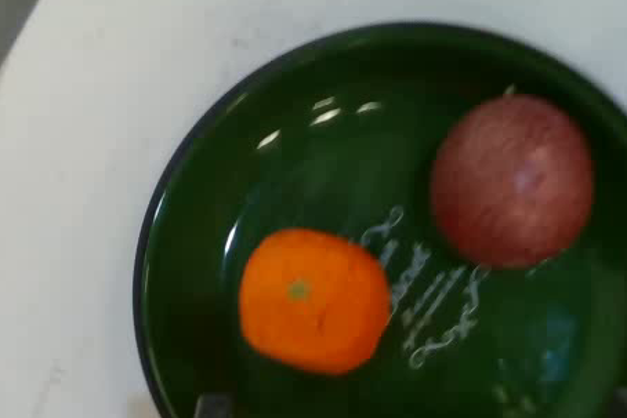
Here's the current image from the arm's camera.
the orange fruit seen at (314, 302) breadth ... 6.1 centimeters.
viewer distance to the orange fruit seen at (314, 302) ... 32.2 centimeters.
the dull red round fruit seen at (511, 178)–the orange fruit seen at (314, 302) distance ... 8.6 centimeters.
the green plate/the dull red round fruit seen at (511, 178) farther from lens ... The green plate.
